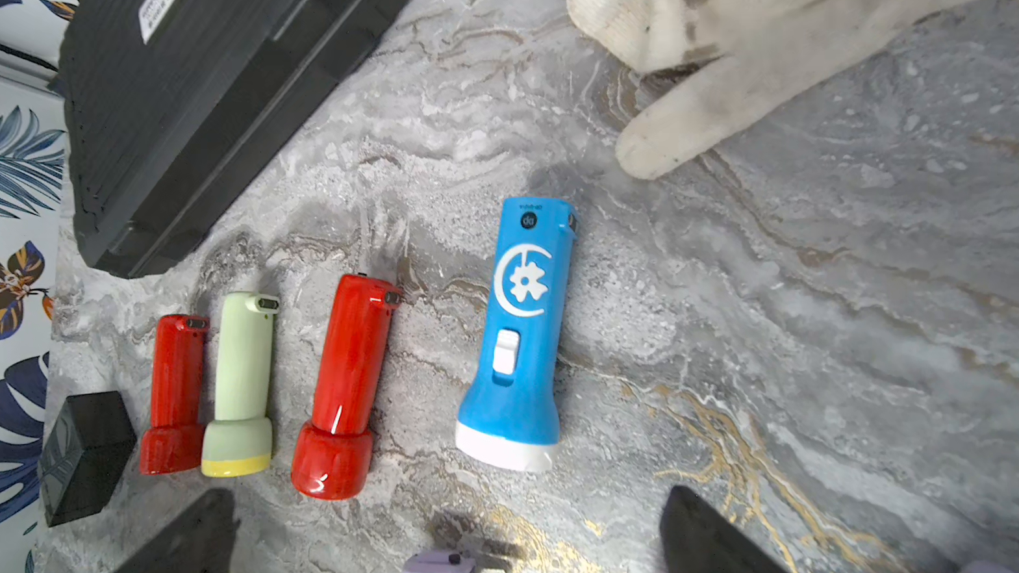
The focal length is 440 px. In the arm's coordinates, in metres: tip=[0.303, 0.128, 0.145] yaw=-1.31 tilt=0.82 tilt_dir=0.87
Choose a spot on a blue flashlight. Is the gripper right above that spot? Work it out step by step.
Blue flashlight: pixel (507, 415)
Going straight down, the gripper lands at: (603, 425)
Error right in the image ≈ -0.030 m
Error up in the image ≈ 0.007 m
Image right, in the arm's axes = (cos(yaw), sin(yaw)) = (cos(-1.31), sin(-1.31)) = (0.258, -0.966)
Image up, in the arm's axes = (-sin(yaw), cos(yaw)) = (0.966, 0.258)
Move = error right * image right + error up * image up = -0.030 * (0.258, -0.966) + 0.007 * (0.966, 0.258) = (-0.001, 0.031) m
New position = tip + move = (0.303, 0.128) + (-0.001, 0.031) = (0.302, 0.159) m
Length of the move = sqrt((-0.001)^2 + 0.031^2) = 0.031 m
Lined up (within 0.02 m)? 0.031 >= 0.02, so no
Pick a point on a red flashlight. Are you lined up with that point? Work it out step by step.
Red flashlight: pixel (334, 440)
Going straight down, the gripper lands at: (603, 425)
Error right in the image ≈ -0.146 m
Error up in the image ≈ -0.017 m
Image right, in the arm's axes = (cos(yaw), sin(yaw)) = (cos(-1.31), sin(-1.31)) = (0.258, -0.966)
Image up, in the arm's axes = (-sin(yaw), cos(yaw)) = (0.966, 0.258)
Move = error right * image right + error up * image up = -0.146 * (0.258, -0.966) + (-0.017) * (0.966, 0.258) = (-0.054, 0.137) m
New position = tip + move = (0.303, 0.128) + (-0.054, 0.137) = (0.249, 0.265) m
Length of the move = sqrt((-0.054)^2 + 0.137^2) = 0.147 m
Lined up (within 0.02 m)? 0.147 >= 0.02, so no
